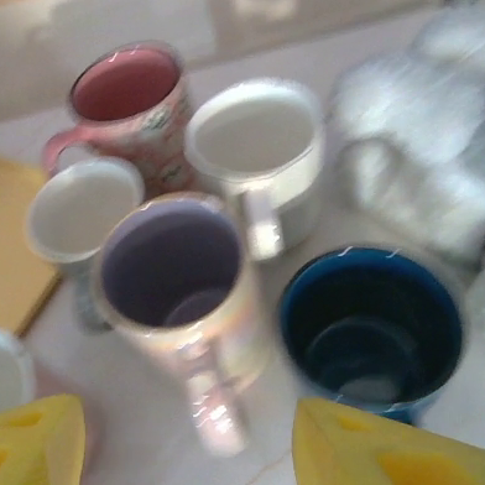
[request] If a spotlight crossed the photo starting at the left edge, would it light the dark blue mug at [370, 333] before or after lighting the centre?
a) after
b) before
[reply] a
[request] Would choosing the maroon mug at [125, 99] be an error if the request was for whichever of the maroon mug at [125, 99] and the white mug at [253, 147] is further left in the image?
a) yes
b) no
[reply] b
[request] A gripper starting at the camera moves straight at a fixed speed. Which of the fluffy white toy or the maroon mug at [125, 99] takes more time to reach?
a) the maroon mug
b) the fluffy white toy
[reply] a
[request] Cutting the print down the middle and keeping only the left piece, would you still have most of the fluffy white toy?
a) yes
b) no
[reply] b
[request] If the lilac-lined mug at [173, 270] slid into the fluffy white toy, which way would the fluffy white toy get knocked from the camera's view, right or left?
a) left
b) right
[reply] b
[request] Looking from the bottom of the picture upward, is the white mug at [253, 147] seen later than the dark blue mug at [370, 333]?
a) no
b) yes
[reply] b
